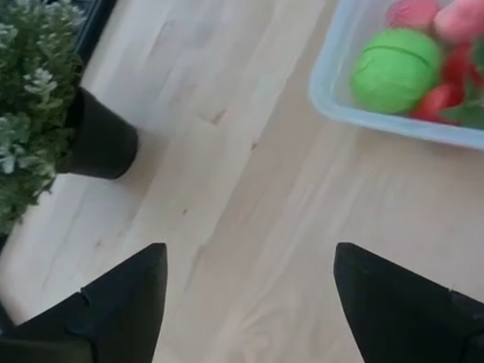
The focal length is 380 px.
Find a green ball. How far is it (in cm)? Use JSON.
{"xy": [399, 63], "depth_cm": 21.5}
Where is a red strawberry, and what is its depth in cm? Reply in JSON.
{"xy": [446, 96], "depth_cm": 20.7}
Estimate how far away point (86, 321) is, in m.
0.063
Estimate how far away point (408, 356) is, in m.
0.072
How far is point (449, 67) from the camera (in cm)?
21.7
